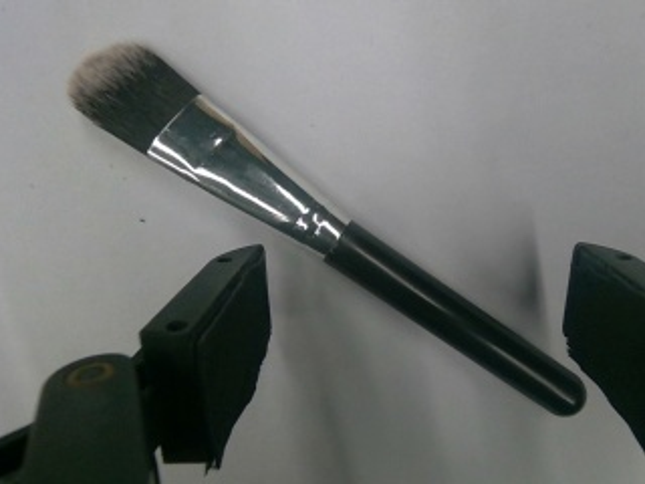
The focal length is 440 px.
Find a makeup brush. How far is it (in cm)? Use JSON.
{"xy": [134, 95], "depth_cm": 9.6}
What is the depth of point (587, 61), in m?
0.104
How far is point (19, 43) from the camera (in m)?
0.100
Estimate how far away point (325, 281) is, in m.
0.111
